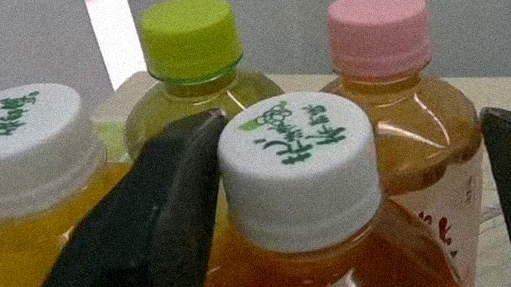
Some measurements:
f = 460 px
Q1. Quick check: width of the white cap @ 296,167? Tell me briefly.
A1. Looks like 1.1 in.

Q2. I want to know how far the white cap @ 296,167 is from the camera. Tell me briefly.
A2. 3.1 in.

